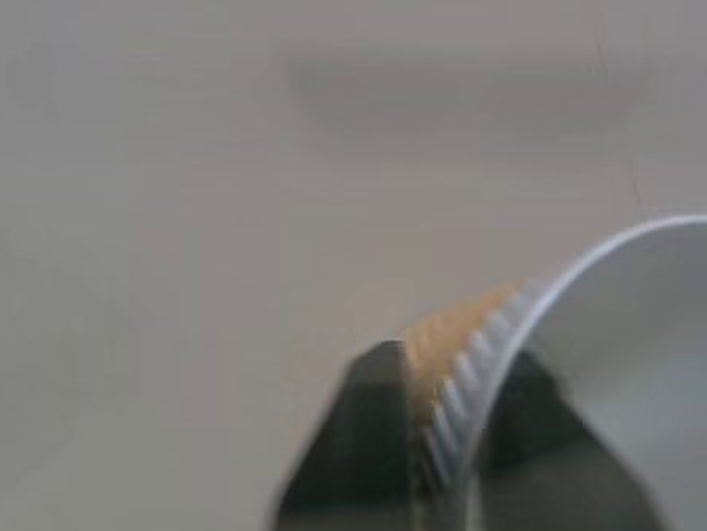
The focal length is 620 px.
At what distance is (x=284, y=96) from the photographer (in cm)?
17.0

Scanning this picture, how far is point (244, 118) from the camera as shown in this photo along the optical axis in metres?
0.165

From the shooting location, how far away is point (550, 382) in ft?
0.225

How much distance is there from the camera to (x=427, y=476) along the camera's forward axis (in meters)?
0.070

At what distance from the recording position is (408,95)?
7.20 inches

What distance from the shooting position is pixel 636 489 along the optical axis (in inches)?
2.47

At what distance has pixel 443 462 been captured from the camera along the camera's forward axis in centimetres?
6.9
